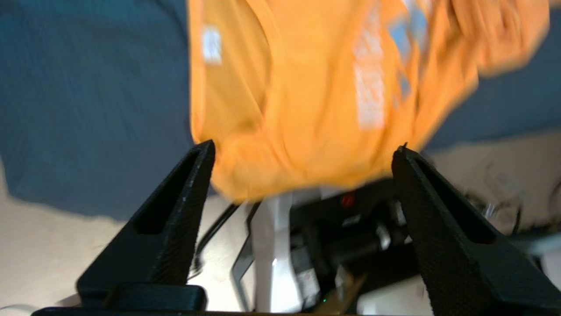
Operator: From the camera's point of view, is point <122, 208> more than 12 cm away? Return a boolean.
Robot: true
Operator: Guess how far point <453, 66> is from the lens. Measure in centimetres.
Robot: Along the camera's viewing axis, point <453, 66> is 28.2 cm out.
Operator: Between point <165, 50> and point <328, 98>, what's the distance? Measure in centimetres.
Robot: Point <165, 50> and point <328, 98> sit about 14.7 cm from each other.
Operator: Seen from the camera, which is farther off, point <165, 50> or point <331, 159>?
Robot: Of point <165, 50> and point <331, 159>, the camera is farther from point <331, 159>.
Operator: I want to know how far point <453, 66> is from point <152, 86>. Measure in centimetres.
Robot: Between point <453, 66> and point <152, 86>, the distance is 28.7 cm.
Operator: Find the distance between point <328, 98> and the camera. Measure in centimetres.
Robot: In camera coordinates, point <328, 98> has a depth of 26.7 cm.
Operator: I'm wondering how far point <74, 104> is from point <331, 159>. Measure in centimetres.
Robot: Point <74, 104> lies at a distance from point <331, 159> of about 23.1 cm.
